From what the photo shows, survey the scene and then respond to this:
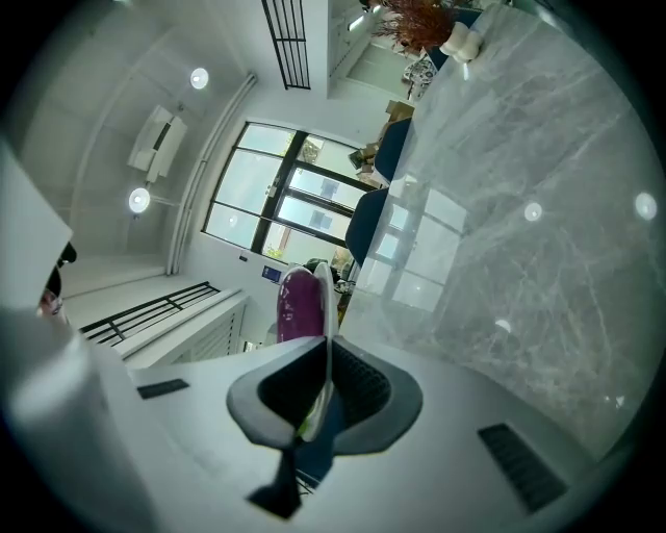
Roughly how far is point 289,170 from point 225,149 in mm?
2067

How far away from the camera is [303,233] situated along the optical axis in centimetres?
398.2

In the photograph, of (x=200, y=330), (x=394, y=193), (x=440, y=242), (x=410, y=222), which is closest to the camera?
(x=440, y=242)

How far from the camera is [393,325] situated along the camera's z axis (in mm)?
275

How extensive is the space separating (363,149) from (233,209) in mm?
3658

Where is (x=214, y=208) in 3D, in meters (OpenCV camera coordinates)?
(-3.321, -1.540, 3.793)

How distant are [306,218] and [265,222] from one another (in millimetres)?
1076

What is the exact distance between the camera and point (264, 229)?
3902mm

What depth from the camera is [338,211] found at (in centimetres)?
392.1

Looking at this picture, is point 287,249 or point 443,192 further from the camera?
point 287,249

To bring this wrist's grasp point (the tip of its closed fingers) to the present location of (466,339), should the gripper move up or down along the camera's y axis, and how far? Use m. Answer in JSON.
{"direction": "down", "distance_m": 0.028}

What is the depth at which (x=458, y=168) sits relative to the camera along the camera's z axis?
0.210 metres

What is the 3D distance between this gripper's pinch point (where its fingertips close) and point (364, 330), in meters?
0.330

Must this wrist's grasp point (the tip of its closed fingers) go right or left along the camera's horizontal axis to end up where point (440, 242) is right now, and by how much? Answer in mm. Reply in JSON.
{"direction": "right", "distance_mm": 184}

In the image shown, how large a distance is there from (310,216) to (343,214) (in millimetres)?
853

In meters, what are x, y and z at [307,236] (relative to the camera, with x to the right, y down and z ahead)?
(-0.604, -0.661, 3.998)

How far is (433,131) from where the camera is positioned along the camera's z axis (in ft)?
1.084

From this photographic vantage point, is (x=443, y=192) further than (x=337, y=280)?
No

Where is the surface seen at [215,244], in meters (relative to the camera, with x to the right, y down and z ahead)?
(-3.067, -0.490, 3.653)

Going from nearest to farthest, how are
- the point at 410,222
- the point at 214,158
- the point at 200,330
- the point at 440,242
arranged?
1. the point at 440,242
2. the point at 410,222
3. the point at 200,330
4. the point at 214,158

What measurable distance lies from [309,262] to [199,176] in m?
3.750

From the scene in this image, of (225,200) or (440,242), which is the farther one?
(225,200)

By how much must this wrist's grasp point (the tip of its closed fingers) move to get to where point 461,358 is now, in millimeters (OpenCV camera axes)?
(142, 46, 13)

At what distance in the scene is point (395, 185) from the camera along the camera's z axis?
0.554 meters

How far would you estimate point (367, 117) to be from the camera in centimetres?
329.4

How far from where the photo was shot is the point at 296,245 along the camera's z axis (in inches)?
157.85

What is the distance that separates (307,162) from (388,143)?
3823mm
